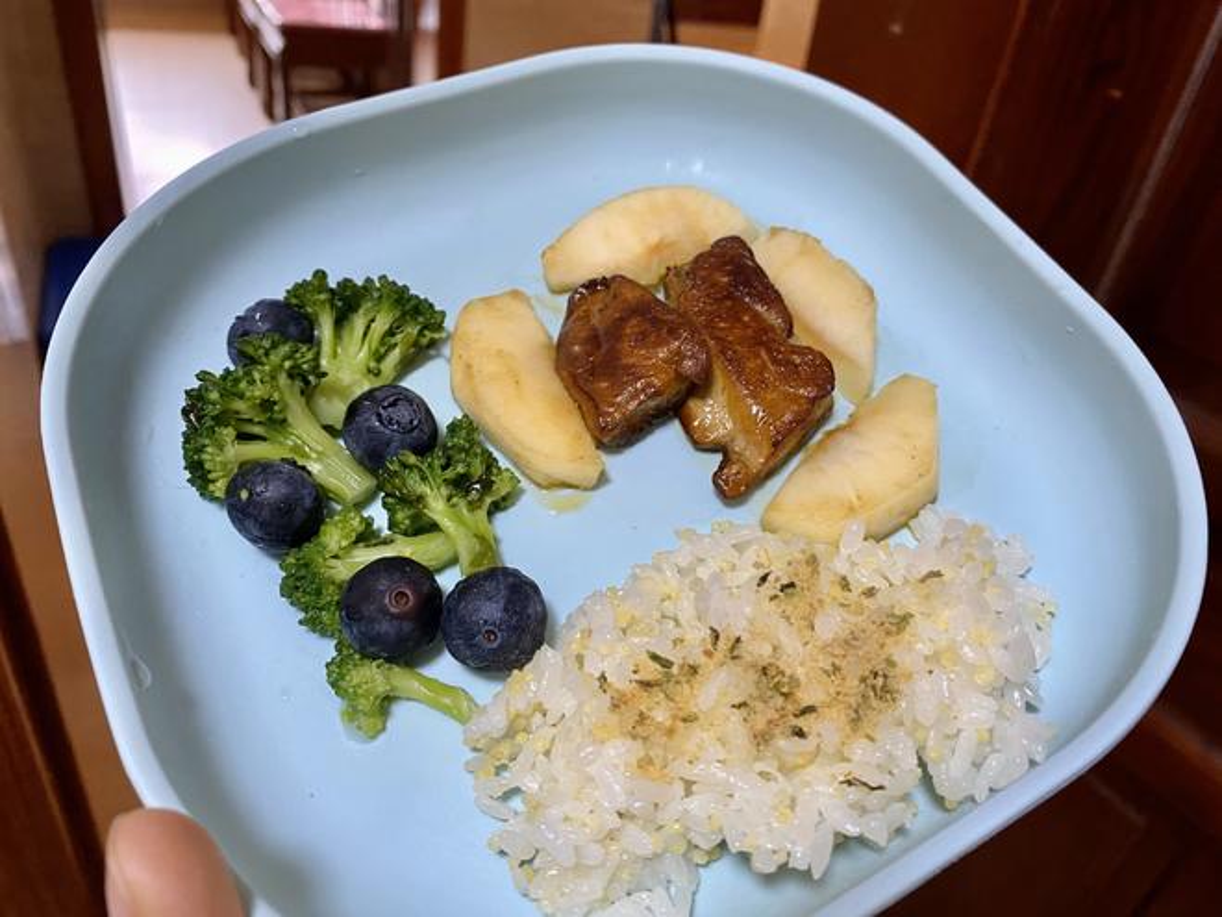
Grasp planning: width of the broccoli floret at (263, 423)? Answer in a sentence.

To fit around the broccoli floret at (263, 423), the fingers should spread 2.9 centimetres.

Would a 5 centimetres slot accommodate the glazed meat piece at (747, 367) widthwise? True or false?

True

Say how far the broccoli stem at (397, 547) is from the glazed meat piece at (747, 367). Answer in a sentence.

The broccoli stem at (397, 547) and the glazed meat piece at (747, 367) sit about 7.2 centimetres from each other.

